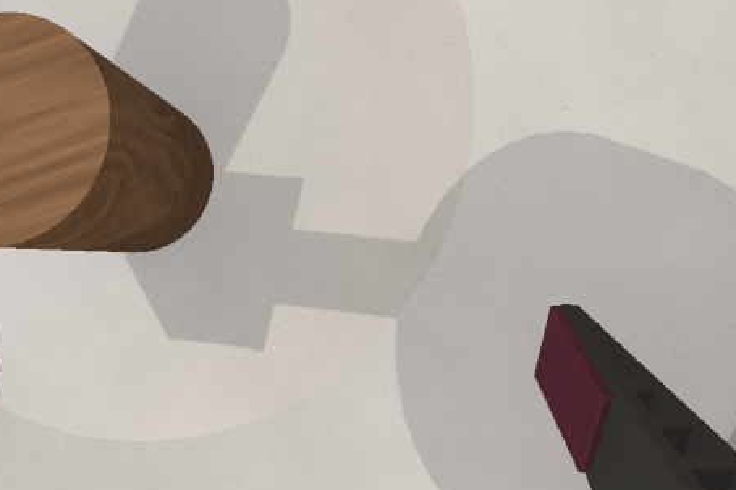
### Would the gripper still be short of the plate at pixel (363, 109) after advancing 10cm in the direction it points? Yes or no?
No

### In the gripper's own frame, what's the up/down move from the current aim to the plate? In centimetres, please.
Up by 2.0cm

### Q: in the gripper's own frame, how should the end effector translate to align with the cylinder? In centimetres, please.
Left by 3.3cm and up by 3.5cm

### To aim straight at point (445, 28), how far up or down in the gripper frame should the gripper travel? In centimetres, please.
Up by 3.6cm

